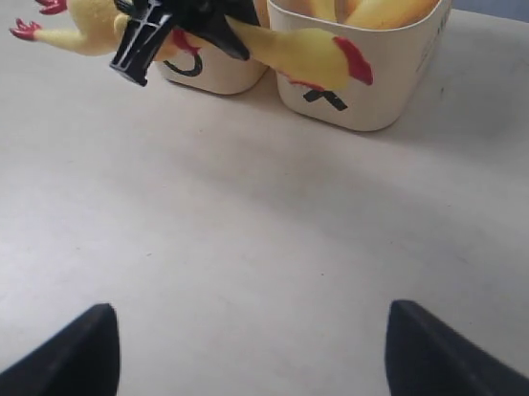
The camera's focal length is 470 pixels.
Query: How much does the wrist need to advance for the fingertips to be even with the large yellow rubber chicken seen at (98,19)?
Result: Around 31 cm forward.
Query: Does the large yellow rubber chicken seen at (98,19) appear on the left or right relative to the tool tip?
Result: Left, judging by the image.
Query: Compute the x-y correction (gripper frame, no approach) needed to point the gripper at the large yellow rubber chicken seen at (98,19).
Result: Move 12 cm left and 8 cm up.
